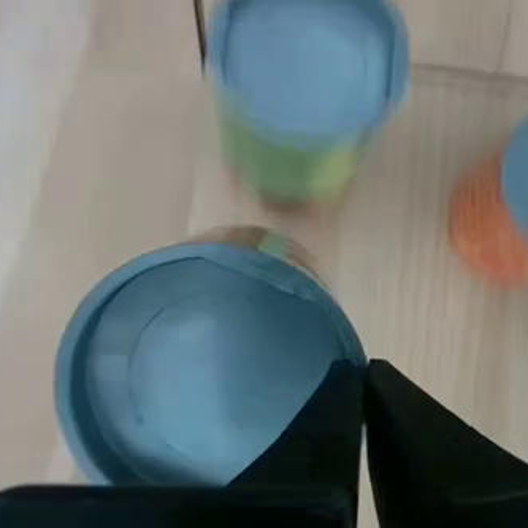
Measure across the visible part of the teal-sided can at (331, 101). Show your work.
Physical span ≈ 5.9 cm
Endpoints: (218, 101), (397, 101)
Span in pixels = 397 - 218 = 179 px
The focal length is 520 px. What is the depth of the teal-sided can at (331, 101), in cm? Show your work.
Depth = focal length × physical span / span in pixels = 520 × 5.9 / 179 = 17.1 cm
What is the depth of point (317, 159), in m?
0.184
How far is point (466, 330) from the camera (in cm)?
24.2
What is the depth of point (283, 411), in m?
0.116
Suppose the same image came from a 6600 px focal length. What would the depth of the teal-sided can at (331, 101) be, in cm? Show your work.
Depth = focal length × physical span / span in pixels = 6600 × 5.9 / 179 = 217.5 cm
